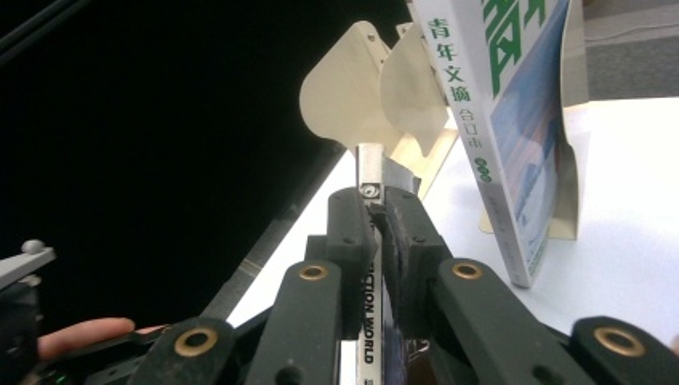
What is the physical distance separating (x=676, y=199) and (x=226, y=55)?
3.885ft

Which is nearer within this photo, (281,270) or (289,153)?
(281,270)

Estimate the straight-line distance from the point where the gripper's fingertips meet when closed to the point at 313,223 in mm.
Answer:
380

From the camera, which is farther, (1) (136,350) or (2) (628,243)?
(2) (628,243)

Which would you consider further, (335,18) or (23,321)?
(335,18)

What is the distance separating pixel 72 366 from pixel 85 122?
992 millimetres

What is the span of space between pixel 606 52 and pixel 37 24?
181.0 cm

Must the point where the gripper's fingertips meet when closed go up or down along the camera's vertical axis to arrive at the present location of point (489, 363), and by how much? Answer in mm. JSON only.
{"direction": "down", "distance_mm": 18}

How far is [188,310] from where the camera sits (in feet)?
4.099

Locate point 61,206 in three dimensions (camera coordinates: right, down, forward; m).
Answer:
(-0.749, 0.037, 0.932)

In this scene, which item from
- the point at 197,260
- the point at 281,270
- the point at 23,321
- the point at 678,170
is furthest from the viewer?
the point at 197,260

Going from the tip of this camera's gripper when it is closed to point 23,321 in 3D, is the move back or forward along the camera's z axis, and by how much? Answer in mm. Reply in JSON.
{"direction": "forward", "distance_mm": 35}

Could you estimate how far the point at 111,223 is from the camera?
1.019 m

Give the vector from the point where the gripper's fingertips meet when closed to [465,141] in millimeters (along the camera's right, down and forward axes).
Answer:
(62, -35, 83)

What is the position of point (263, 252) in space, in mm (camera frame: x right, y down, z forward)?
(-308, 245, 1420)

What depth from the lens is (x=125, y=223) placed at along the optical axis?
1045mm

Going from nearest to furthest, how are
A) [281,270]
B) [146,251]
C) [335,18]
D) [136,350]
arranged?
1. [136,350]
2. [281,270]
3. [146,251]
4. [335,18]

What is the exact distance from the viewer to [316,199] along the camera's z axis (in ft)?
1.698

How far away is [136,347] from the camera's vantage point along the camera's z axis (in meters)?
0.171

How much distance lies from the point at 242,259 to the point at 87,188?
1.920ft

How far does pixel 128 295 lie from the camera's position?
109.3 centimetres

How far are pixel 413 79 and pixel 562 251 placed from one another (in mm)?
228

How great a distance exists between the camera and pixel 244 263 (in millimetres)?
1377

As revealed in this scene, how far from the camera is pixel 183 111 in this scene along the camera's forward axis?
1.086 metres

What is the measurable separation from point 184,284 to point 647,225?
125.8cm

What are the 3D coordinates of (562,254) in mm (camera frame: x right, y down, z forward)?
(191, 53, 295)

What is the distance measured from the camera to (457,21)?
14.2cm
